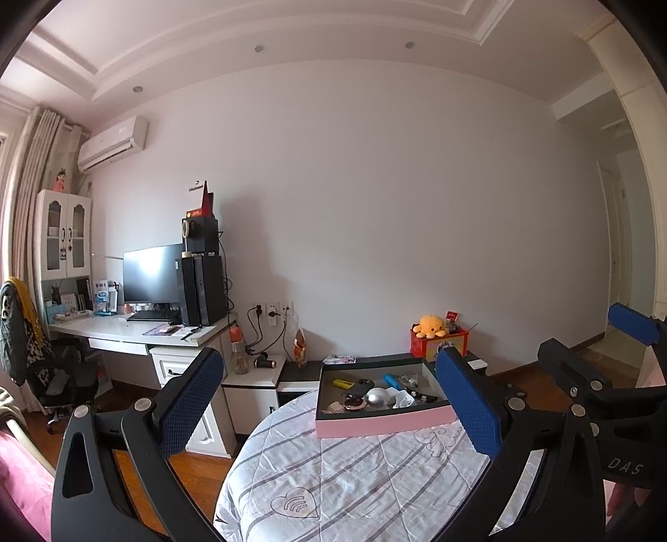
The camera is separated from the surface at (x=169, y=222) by 151.1 centimeters.
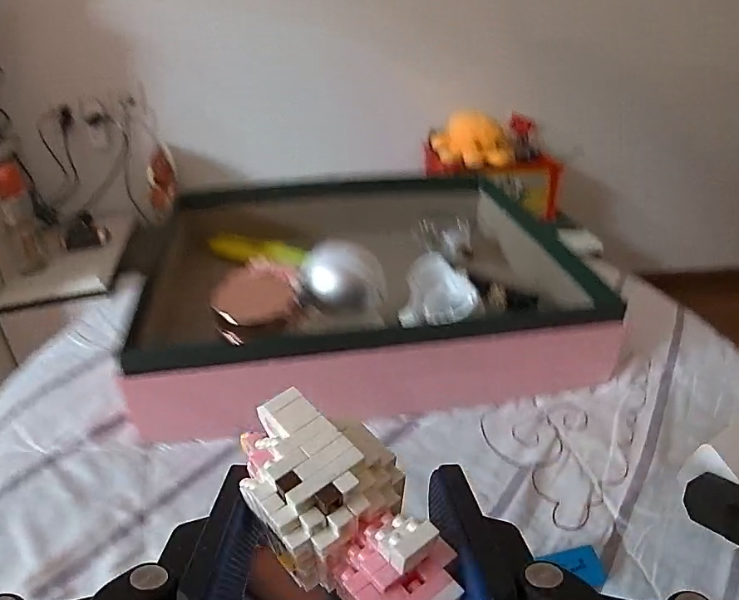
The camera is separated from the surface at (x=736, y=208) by 179.1 centimeters.
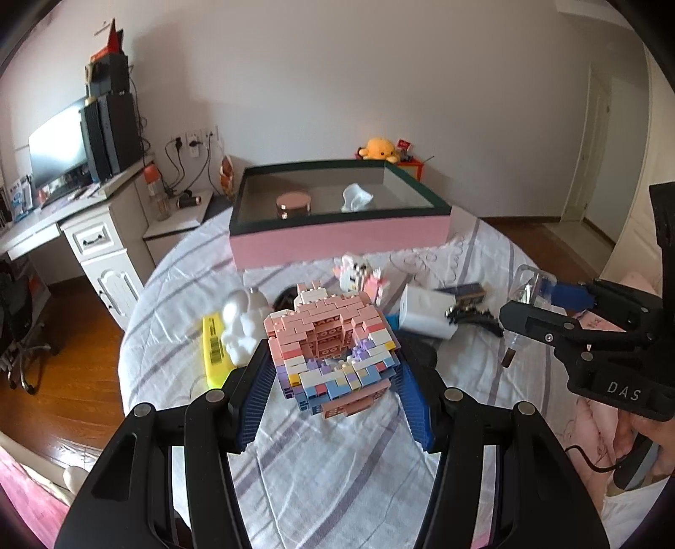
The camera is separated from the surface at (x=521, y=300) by 13.5 centimeters.
